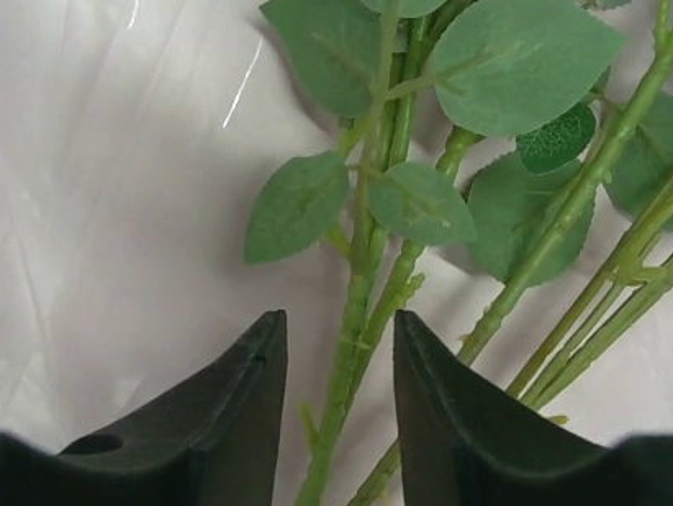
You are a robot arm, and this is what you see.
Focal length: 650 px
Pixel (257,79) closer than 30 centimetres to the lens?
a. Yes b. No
a. Yes
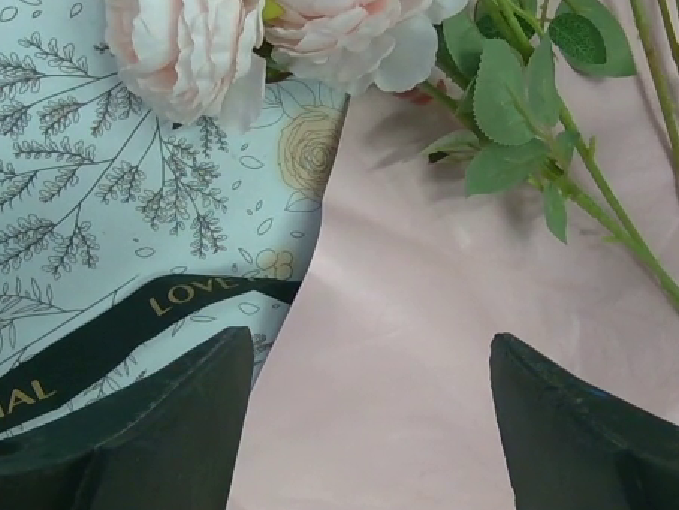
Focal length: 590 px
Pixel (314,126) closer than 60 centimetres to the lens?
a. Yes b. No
a. Yes
